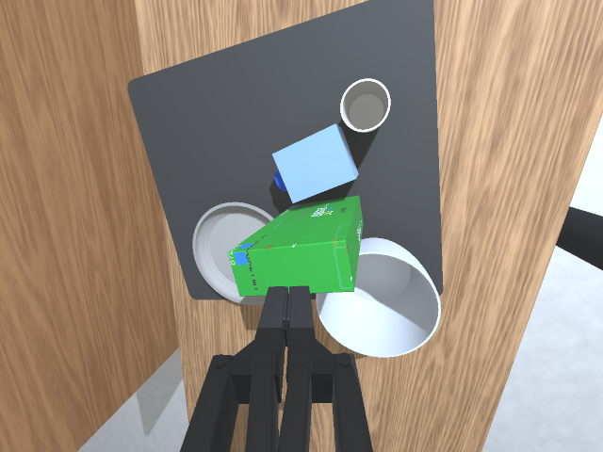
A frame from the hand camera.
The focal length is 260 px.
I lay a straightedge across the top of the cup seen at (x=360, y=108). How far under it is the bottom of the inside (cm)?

5.2

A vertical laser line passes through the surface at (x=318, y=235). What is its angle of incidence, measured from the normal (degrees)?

90

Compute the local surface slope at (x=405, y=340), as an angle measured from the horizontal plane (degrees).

87

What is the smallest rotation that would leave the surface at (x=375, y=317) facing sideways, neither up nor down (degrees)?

13

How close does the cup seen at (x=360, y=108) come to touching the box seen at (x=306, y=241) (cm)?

7.6

